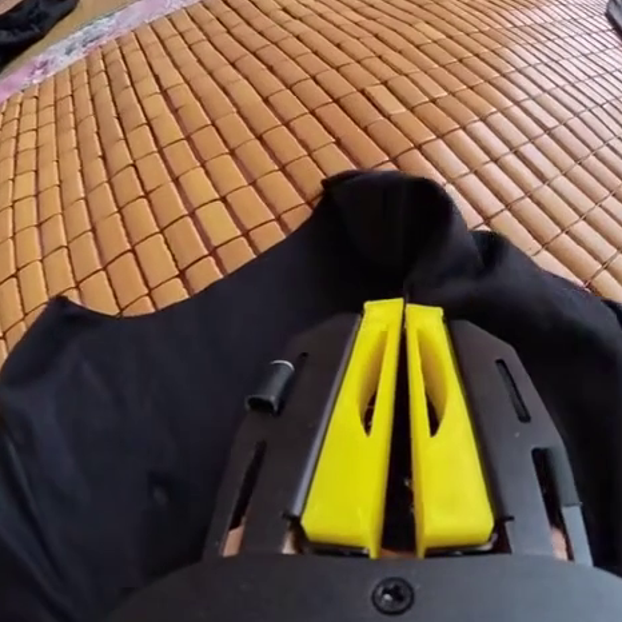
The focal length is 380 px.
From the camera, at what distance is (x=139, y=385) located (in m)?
0.224

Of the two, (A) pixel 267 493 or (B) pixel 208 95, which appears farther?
(B) pixel 208 95

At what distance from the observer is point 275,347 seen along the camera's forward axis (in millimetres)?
228

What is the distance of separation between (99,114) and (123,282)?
0.763 ft

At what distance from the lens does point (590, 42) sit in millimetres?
357

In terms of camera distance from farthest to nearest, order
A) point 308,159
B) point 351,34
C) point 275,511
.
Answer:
point 351,34 > point 308,159 > point 275,511

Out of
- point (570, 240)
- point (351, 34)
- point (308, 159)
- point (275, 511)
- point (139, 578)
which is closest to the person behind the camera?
point (275, 511)

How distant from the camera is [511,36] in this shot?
35.5 cm

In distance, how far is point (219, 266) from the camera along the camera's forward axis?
0.259 m

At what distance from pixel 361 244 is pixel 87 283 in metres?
0.205

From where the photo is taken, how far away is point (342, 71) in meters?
0.333

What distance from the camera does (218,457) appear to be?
205mm

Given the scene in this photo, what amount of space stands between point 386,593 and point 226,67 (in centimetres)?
44.5

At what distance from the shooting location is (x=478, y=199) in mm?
260

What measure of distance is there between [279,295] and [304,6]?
16.81 inches

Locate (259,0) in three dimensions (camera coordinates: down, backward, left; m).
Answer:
(-0.424, -0.425, 0.098)

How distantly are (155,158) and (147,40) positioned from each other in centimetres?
25.9

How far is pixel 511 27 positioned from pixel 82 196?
1.796ft

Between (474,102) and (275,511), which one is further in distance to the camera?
(474,102)

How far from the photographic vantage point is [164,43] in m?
0.401

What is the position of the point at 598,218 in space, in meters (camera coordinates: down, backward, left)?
(-0.078, -0.242, -0.232)

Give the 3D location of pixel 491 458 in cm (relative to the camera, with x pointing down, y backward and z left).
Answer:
(3.0, -6.6, -3.5)

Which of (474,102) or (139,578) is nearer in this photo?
(139,578)
